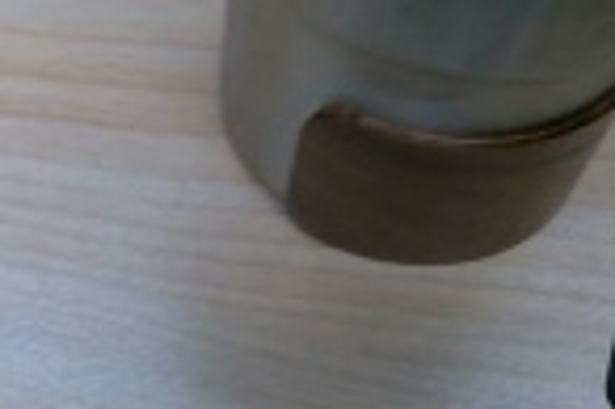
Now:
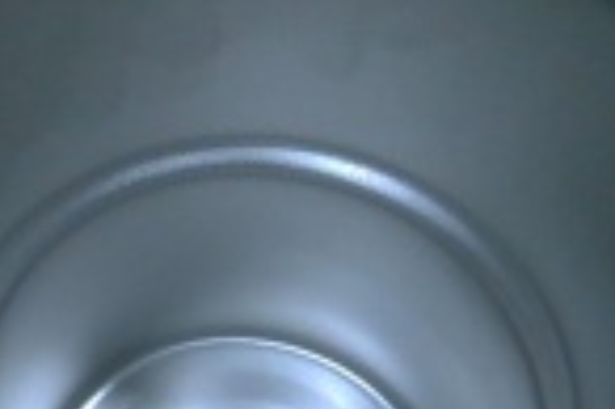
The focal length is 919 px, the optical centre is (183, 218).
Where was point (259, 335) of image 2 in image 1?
out of view
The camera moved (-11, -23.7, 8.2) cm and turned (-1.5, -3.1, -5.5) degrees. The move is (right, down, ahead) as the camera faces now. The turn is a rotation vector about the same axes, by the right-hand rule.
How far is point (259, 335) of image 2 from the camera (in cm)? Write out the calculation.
Match in image 1: out of view, so can't triangulate
Estimated depth ≈ 13.1 cm
